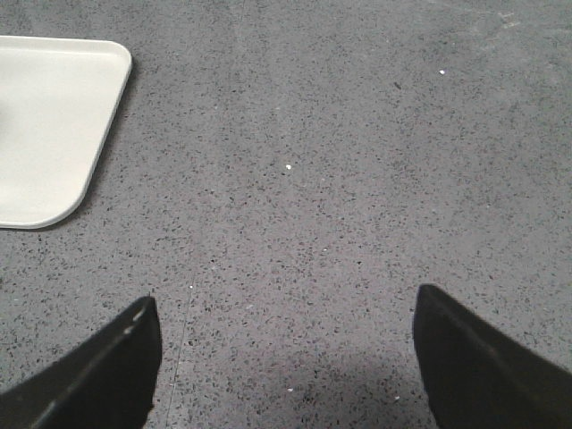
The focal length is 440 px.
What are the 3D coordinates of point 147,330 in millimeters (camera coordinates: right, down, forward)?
(-31, 29, 102)

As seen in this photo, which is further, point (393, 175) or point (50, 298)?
point (393, 175)

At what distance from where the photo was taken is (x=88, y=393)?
0.075 meters

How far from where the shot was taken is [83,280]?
31.3 centimetres

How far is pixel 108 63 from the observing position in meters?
0.445

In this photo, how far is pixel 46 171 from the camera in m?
0.366

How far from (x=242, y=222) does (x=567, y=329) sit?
0.788ft

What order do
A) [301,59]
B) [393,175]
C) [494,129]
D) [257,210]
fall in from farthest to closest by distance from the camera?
[301,59] → [494,129] → [393,175] → [257,210]

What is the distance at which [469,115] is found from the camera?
419mm

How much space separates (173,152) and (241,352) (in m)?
0.184

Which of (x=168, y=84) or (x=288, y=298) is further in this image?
(x=168, y=84)

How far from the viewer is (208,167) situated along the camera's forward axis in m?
0.375

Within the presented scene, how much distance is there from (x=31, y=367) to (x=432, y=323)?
271 mm

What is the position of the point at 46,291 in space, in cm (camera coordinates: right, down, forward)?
(-16.3, 6.1, 30.7)

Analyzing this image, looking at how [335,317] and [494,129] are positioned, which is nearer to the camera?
[335,317]

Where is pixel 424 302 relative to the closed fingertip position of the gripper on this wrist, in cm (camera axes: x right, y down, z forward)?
(3.1, -0.8, -1.1)

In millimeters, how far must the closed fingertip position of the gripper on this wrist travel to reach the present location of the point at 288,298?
196

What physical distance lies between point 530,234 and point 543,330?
0.077 metres

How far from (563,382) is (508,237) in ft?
0.990

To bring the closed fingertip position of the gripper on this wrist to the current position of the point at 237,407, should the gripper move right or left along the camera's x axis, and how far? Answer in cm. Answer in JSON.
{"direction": "left", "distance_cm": 3.1}

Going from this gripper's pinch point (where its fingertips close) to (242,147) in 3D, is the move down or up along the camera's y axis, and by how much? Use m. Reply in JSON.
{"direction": "up", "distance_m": 0.083}

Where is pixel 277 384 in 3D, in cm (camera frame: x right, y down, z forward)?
(-0.4, 11.3, 27.6)

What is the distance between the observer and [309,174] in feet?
1.223

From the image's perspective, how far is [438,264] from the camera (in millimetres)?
327

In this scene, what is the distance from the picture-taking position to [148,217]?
1.128ft

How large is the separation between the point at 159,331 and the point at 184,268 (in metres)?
0.215

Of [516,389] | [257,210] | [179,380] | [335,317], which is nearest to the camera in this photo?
[516,389]
